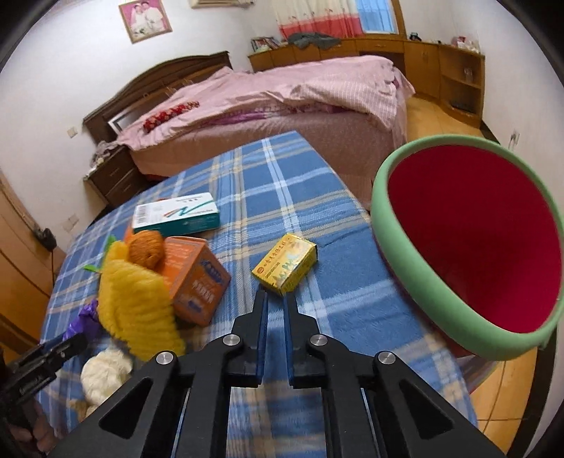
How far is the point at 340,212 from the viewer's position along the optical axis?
0.609 feet

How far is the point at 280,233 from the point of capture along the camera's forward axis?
189 mm

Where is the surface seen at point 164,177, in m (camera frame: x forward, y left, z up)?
(1.428, 0.842, 0.480)

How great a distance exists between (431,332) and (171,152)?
140.6cm

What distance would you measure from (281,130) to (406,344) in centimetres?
77.9

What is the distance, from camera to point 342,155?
0.669 meters

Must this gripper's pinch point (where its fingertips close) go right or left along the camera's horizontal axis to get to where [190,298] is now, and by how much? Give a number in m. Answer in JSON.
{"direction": "left", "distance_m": 0.058}

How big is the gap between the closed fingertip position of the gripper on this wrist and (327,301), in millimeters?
34

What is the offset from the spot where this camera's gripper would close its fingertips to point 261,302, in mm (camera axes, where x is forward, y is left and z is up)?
(-23, 9, 6)

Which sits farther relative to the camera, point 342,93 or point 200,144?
point 200,144

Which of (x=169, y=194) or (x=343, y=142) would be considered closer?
(x=169, y=194)

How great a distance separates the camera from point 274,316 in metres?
0.141

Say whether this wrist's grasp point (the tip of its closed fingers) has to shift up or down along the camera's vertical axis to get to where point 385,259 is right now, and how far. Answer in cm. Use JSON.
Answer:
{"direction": "up", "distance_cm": 2.3}

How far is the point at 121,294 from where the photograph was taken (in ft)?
0.356

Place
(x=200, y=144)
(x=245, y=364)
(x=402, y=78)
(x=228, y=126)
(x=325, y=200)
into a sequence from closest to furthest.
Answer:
(x=245, y=364), (x=325, y=200), (x=228, y=126), (x=200, y=144), (x=402, y=78)

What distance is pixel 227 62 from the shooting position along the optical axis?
86.12 inches

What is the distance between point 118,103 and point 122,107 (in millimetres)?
62

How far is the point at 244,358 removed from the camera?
0.237 ft

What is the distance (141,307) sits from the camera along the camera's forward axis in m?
0.107

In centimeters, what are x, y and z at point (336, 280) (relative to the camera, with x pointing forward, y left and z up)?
(14.6, -4.1, -2.7)

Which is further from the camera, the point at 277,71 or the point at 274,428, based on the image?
the point at 277,71

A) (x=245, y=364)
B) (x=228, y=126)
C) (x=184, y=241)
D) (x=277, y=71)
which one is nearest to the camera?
(x=245, y=364)

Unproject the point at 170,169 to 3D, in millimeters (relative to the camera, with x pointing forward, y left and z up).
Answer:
(1296, 724, 488)

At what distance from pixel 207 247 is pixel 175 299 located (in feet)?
0.139

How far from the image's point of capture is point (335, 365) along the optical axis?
63 millimetres

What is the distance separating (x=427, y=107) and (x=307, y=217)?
8.533 feet

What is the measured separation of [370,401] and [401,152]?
217mm
